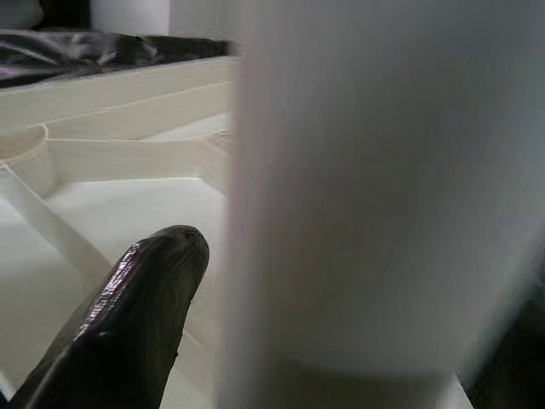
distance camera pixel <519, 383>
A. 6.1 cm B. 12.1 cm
A
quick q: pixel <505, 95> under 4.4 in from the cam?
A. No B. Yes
B
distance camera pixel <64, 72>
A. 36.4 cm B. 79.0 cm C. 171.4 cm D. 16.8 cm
A
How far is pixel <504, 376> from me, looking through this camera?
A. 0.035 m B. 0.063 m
B
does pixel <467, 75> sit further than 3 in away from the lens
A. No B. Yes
A
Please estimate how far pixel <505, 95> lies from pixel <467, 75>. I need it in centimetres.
0.8 cm.
